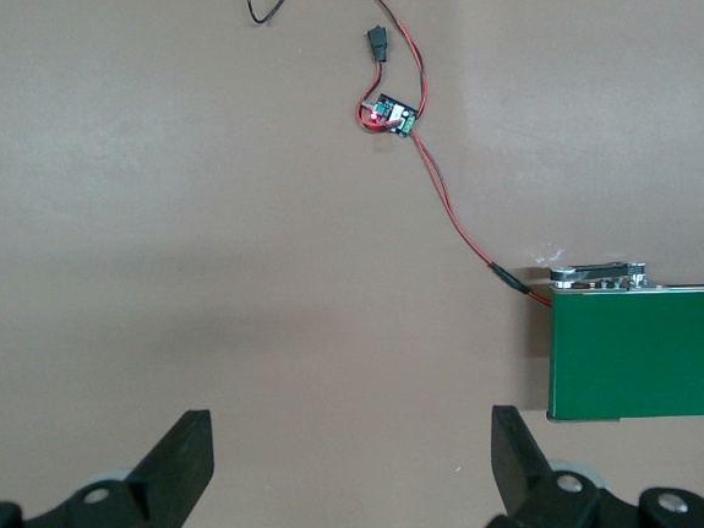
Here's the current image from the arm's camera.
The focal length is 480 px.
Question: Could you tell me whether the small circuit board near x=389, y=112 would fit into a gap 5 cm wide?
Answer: yes

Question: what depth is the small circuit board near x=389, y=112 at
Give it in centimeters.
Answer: 55.7

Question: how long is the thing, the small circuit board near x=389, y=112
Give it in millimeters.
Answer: 50

